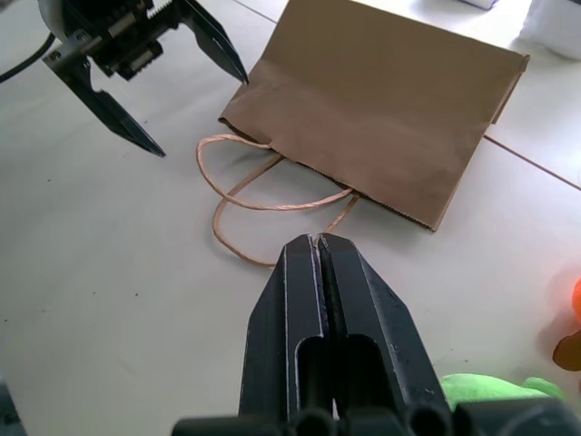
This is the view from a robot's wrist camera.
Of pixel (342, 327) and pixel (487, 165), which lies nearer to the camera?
Pixel (342, 327).
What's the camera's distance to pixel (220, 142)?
30.7 cm.
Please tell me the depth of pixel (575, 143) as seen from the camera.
28.8 cm.
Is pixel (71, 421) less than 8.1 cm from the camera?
No.
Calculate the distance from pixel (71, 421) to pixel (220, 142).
21.9 cm.
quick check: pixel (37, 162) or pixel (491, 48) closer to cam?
Pixel (491, 48).
